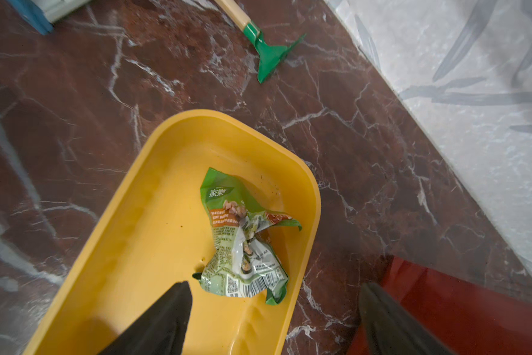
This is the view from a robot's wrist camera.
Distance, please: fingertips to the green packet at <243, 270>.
Around 8.3 centimeters.
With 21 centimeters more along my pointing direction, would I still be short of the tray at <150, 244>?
No.
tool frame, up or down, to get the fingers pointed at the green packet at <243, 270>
Down.
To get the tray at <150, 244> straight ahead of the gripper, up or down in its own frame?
Down.
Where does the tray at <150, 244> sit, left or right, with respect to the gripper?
Left.
